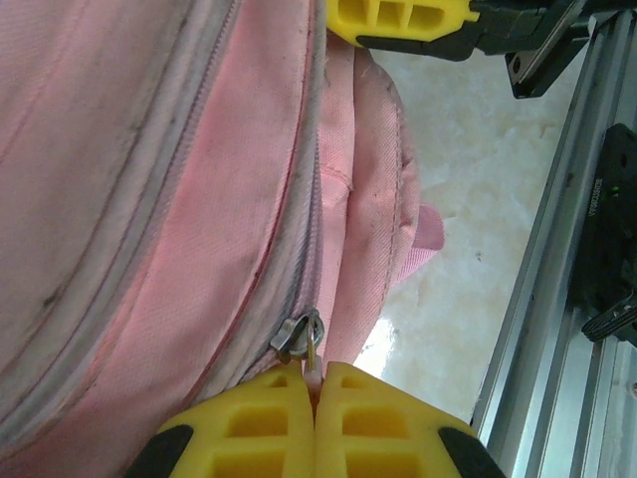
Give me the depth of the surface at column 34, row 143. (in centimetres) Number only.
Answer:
8.7
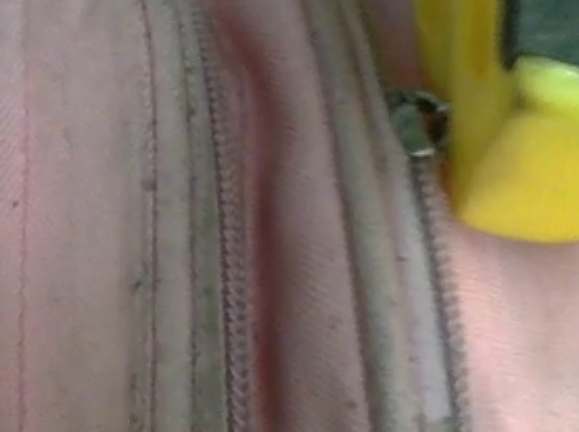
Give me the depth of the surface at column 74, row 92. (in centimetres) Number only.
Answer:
11.7
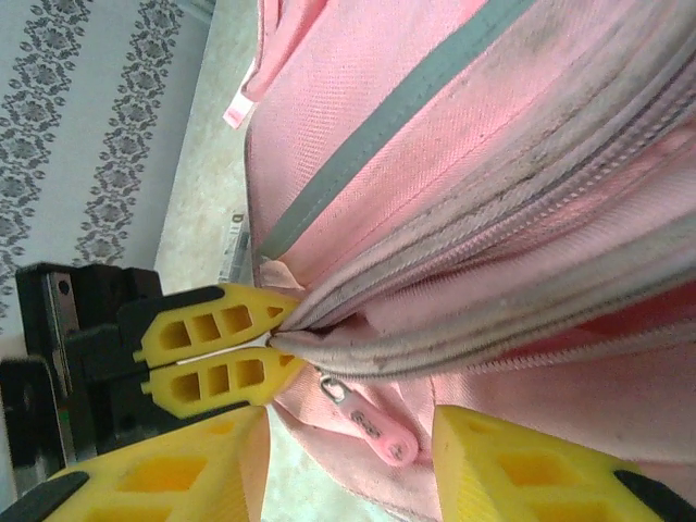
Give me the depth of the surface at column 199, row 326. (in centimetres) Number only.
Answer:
16.8
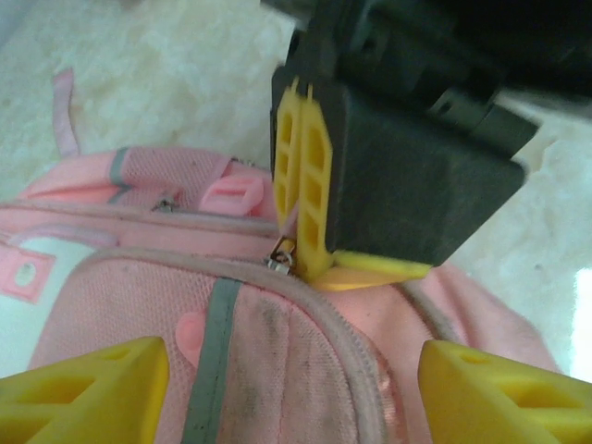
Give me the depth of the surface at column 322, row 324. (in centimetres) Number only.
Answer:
9.7
